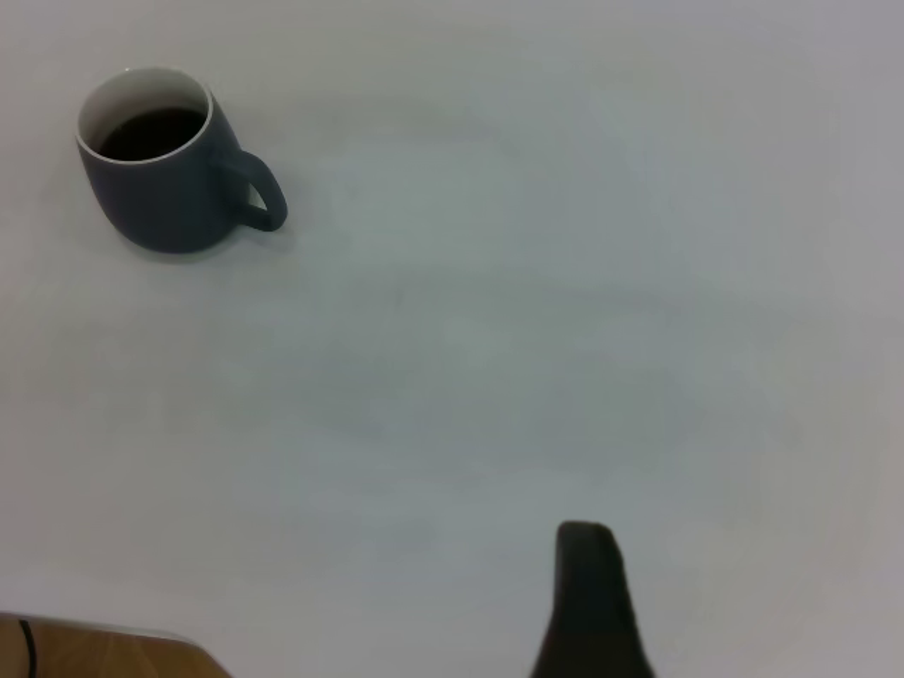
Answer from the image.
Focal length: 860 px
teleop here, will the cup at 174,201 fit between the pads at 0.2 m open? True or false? true
